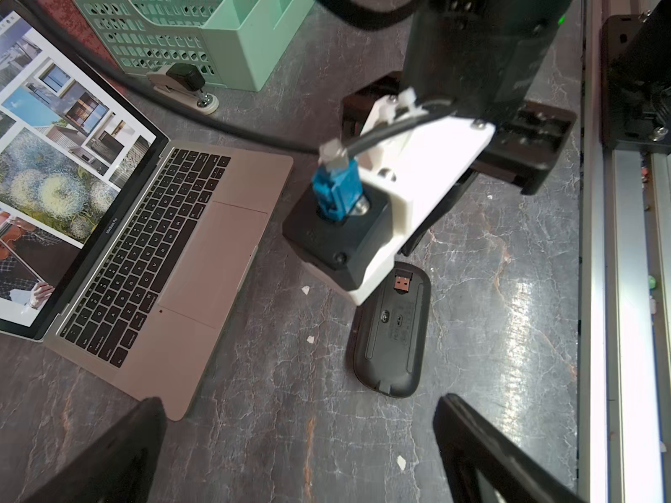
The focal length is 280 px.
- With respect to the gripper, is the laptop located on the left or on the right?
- left
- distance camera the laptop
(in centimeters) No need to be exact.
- 36 centimetres
